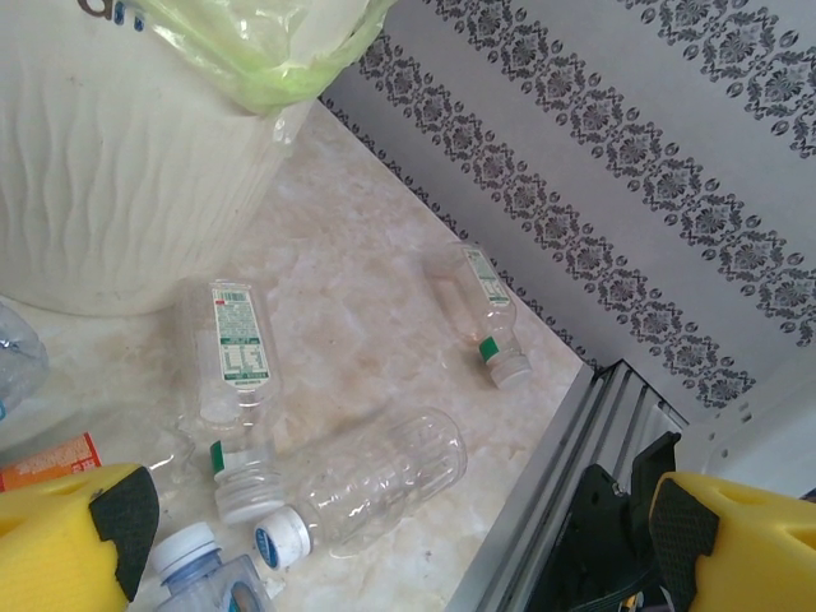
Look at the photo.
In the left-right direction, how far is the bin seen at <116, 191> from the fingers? Should be 15.4 centimeters to the left.
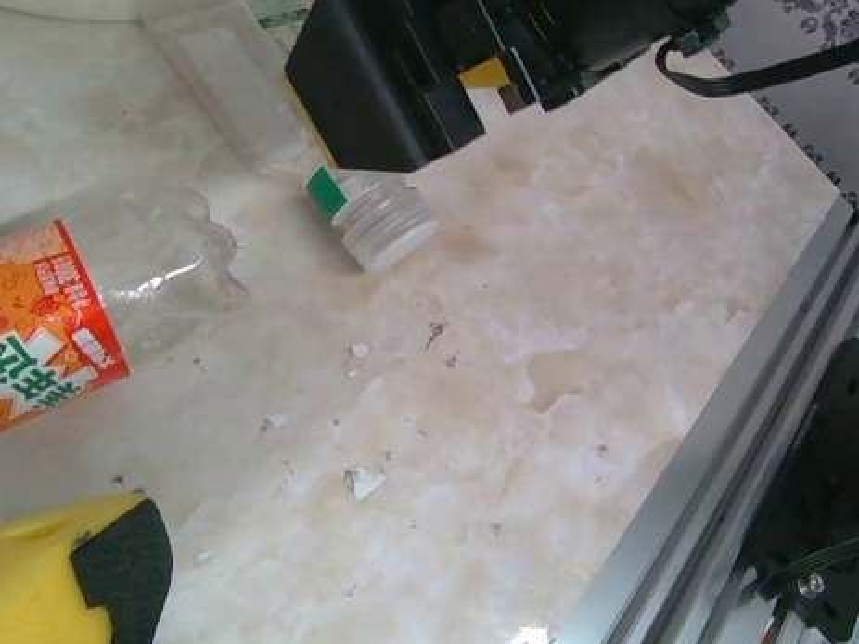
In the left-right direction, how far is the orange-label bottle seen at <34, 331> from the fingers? Should be 14.3 centimeters to the left.
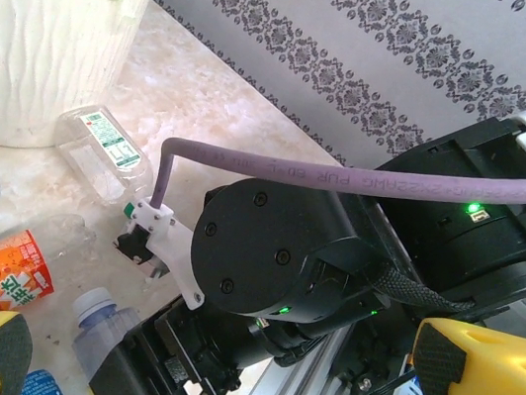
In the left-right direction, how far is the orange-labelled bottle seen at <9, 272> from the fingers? Should be 15.6 centimeters to the left.
